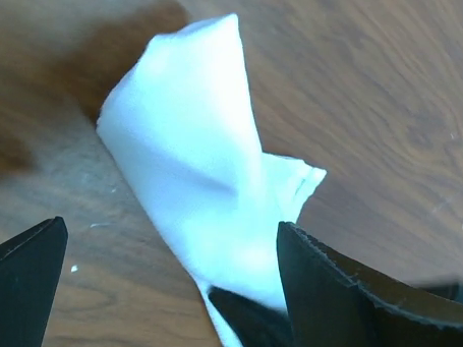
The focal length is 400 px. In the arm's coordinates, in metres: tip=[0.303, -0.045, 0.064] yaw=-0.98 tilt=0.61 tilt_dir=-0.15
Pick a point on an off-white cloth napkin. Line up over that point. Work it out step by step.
Off-white cloth napkin: at (177, 129)
Spot straight below the gripper: (128, 176)
Error right in the image ≈ 0.011 m
Error up in the image ≈ 0.032 m
Image right, in the arm's axes = (cos(yaw), sin(yaw)) = (cos(-0.98), sin(-0.98)) = (0.557, -0.830)
Image up, in the arm's axes = (-sin(yaw), cos(yaw)) = (0.830, 0.557)
Move = error right × image right + error up × image up = 0.011 × (0.557, -0.830) + 0.032 × (0.830, 0.557) = (0.033, 0.009) m
New position = tip + move = (0.303, -0.045) + (0.033, 0.009) = (0.336, -0.036) m
Length of the move = √(0.033² + 0.009²) = 0.034 m
Already lined up (within 0.02 m)? 0.034 ≥ 0.02, so no
